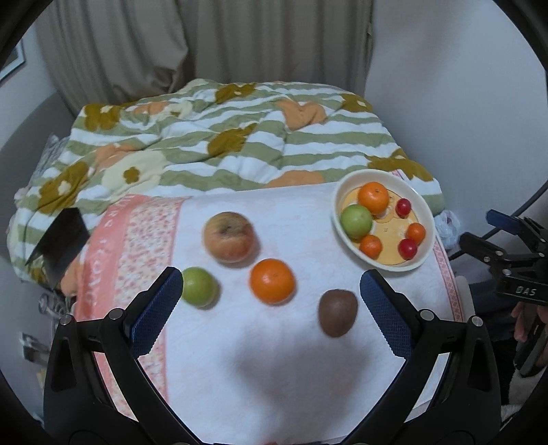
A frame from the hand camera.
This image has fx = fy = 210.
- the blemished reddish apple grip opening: 7.0 centimetres
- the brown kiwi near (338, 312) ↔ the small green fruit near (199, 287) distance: 17.1 centimetres
